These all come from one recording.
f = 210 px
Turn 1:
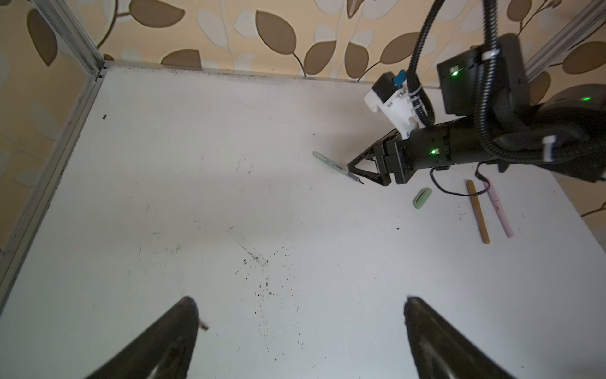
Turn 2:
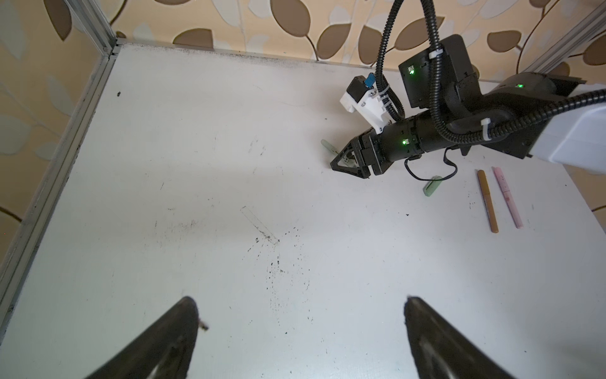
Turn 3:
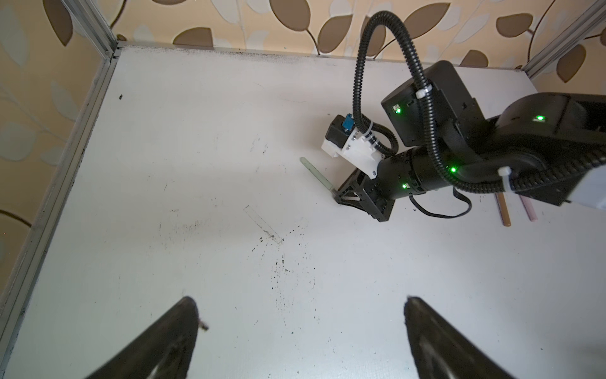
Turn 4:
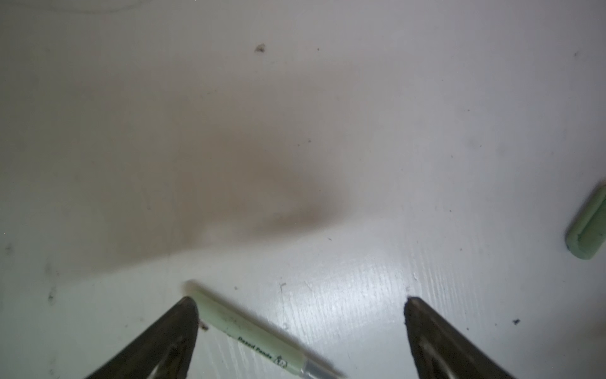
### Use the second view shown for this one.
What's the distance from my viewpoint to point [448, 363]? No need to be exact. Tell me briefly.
The distance from the camera to point [448, 363] is 3 in.

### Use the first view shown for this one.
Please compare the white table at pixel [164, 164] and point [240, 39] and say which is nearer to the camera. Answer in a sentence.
Looking at the white table at pixel [164, 164] and point [240, 39], what sits nearer the lens is the white table at pixel [164, 164].

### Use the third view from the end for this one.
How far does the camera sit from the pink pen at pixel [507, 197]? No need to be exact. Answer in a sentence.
The pink pen at pixel [507, 197] sits 18 in from the camera.

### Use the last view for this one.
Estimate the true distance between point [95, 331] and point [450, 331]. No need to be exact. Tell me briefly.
As the crow flies, point [95, 331] to point [450, 331] is 7 in.

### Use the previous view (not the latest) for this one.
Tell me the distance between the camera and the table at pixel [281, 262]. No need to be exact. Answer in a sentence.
The table at pixel [281, 262] is at a depth of 13 in.

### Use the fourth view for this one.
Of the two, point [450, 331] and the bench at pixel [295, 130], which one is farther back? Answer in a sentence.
As for point [450, 331] and the bench at pixel [295, 130], the farther away is the bench at pixel [295, 130].

